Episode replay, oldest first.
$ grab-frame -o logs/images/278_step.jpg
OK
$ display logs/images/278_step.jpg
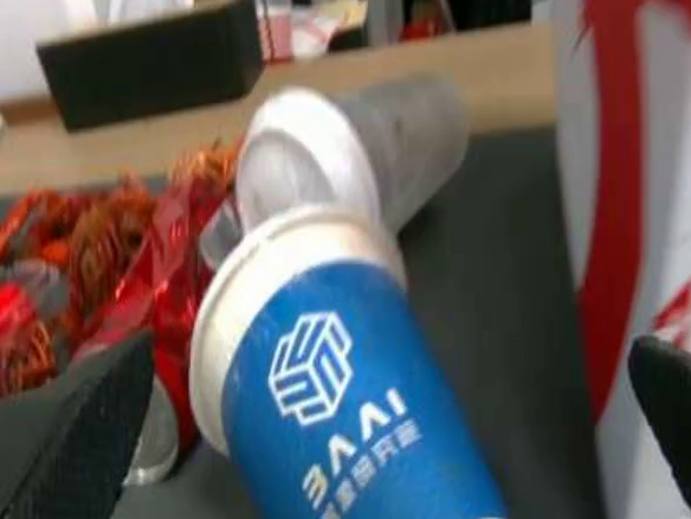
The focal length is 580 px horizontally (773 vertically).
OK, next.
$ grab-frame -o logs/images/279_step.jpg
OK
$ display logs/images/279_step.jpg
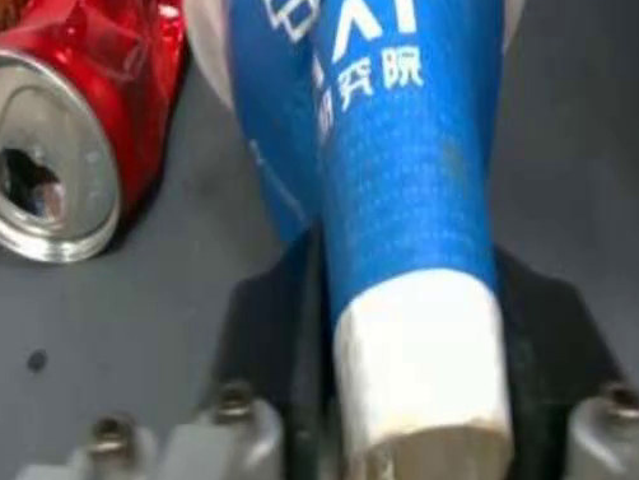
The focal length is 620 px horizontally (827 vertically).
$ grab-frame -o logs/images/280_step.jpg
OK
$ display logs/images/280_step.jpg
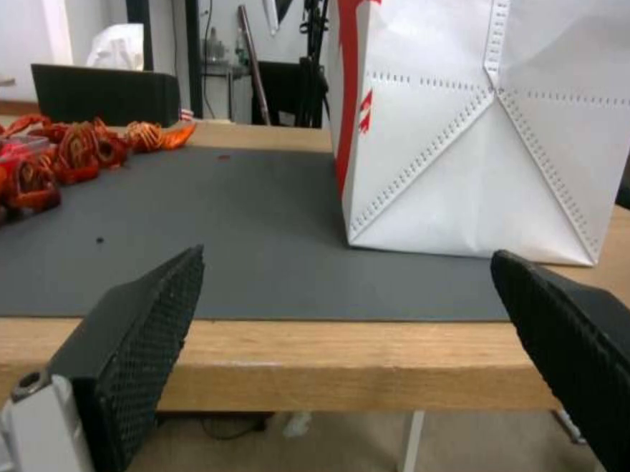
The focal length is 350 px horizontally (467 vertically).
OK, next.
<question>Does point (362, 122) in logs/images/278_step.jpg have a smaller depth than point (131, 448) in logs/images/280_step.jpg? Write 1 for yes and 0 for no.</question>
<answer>0</answer>
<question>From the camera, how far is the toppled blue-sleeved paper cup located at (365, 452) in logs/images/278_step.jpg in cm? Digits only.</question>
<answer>15.5</answer>
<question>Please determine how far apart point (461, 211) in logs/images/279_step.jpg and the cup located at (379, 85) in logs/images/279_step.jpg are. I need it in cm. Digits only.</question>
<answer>2.0</answer>
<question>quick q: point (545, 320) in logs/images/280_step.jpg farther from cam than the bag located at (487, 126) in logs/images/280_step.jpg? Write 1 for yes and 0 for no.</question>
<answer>0</answer>
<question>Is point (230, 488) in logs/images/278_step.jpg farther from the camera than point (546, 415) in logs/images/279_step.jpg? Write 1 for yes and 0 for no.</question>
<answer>1</answer>
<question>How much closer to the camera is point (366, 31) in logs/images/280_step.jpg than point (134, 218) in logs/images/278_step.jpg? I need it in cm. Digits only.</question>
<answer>17.5</answer>
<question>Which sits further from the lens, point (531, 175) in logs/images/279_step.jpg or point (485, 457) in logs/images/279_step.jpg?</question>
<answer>point (531, 175) in logs/images/279_step.jpg</answer>
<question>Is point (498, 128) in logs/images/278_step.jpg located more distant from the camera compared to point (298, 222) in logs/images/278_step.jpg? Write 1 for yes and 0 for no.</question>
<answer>1</answer>
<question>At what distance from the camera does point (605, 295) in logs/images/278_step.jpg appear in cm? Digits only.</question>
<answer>18.6</answer>
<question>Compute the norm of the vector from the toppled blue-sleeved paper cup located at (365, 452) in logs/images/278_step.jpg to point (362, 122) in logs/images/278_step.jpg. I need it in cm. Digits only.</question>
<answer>18.1</answer>
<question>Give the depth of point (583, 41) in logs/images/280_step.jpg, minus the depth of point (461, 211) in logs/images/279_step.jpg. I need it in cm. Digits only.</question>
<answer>13.0</answer>
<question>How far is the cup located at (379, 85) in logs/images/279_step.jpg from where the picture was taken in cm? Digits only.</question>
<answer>10.1</answer>
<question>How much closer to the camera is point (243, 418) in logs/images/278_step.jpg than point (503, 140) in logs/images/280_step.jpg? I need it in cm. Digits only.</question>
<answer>5.9</answer>
